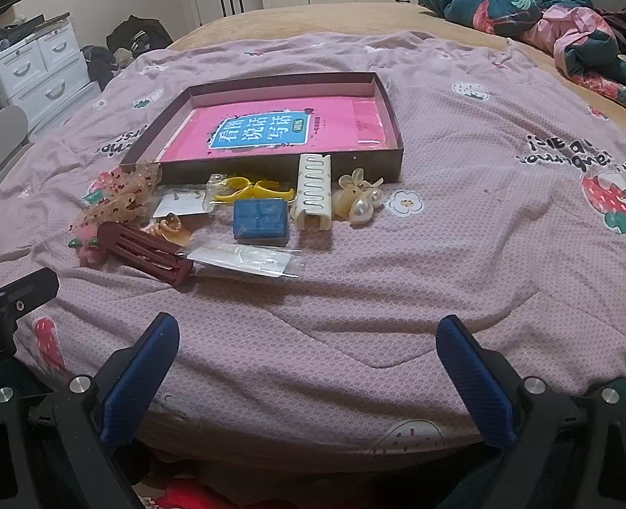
Comparing point (309, 141) and point (351, 85), the smaller distance from the camera belongs to point (309, 141).
The camera sees point (444, 40) at a depth of 23.0 inches.
Between point (94, 30) and the pearl-and-cream clip at (360, 201), the one more in the foreground is the pearl-and-cream clip at (360, 201).
The pearl-and-cream clip at (360, 201) and point (444, 40) are 25.0 inches apart.
Between point (458, 335) and point (330, 352), the one more in the foreground is point (458, 335).
Seen from the camera, point (285, 117) lies at a depth of 15.3 inches.
Straight-line distance, point (330, 352) to point (458, 335): 4.2 inches.
A straight line from point (309, 141) to point (94, 30) would be 91.0 inches long.
